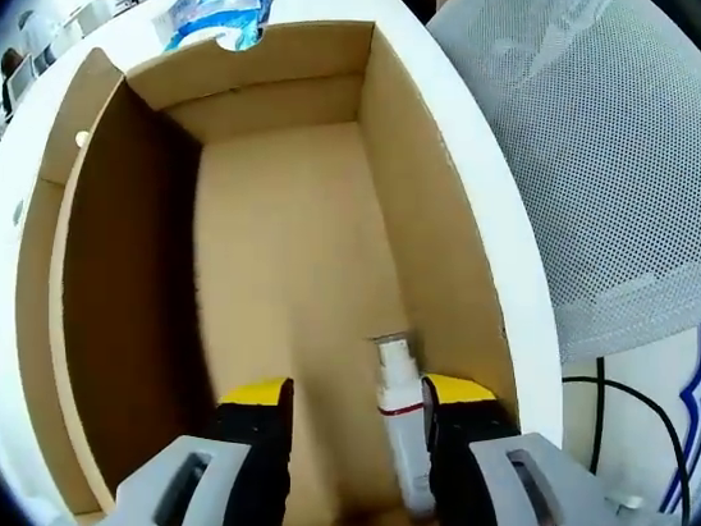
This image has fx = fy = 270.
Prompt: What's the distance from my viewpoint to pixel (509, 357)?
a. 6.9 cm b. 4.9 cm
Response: a.

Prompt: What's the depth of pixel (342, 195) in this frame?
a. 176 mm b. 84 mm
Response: a.

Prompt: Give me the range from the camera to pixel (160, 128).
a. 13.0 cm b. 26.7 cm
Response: a.

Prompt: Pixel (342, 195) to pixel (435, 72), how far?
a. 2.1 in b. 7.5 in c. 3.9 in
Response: b.

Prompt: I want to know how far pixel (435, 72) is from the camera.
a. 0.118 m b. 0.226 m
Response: b.

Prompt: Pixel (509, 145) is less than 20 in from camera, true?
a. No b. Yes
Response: b.

